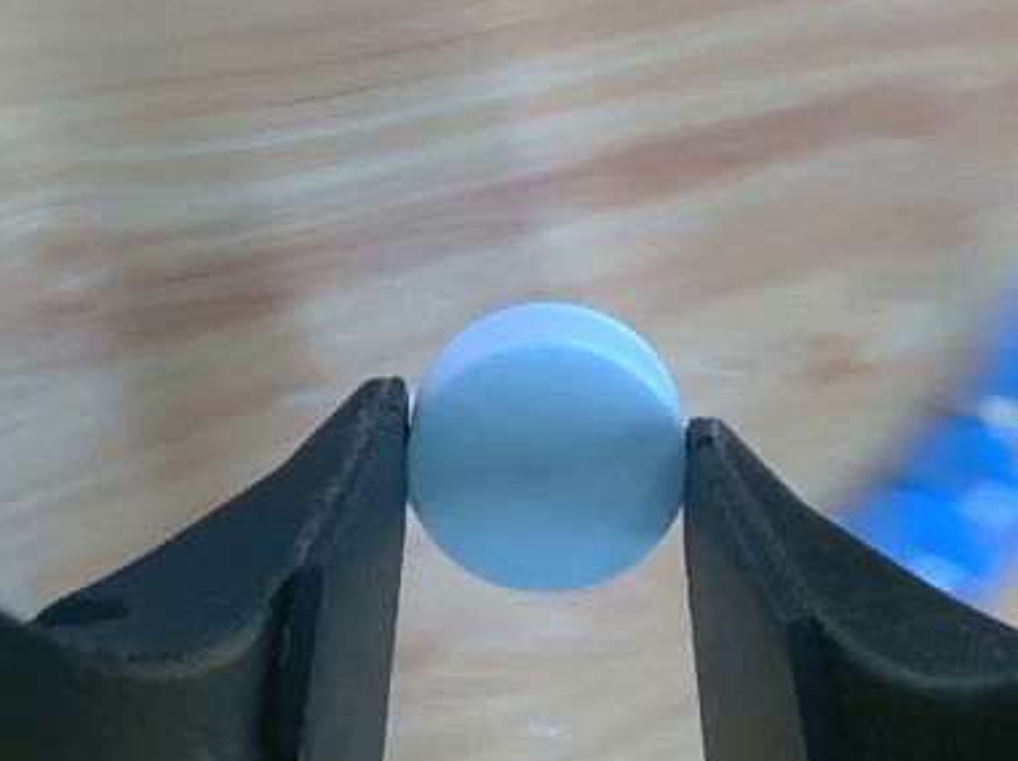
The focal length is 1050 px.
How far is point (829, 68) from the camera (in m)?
0.276
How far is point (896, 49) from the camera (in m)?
0.285
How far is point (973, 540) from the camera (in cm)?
27.8
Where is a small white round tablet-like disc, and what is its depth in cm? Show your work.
Location: (546, 436)
Edges: (547, 305), (547, 588)
Apparent size = 588 − 305 = 283 px
True size ≈ 3.9 cm
Distance = focal length × true size / apparent size = 1050 × 3.9 / 283 = 14.5 cm
